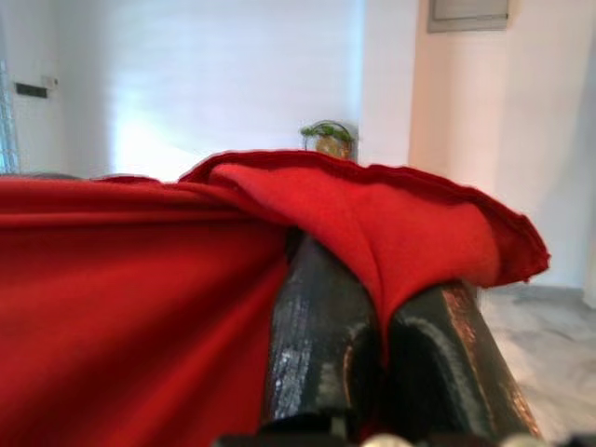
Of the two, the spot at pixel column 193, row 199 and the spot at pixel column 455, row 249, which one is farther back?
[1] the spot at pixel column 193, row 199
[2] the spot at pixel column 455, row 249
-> 1
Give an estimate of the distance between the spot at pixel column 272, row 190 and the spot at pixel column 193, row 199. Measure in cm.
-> 2.3 cm
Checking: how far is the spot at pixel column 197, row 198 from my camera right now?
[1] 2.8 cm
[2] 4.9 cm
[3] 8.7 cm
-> 3
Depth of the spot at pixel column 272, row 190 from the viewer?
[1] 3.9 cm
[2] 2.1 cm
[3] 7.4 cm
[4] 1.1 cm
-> 3
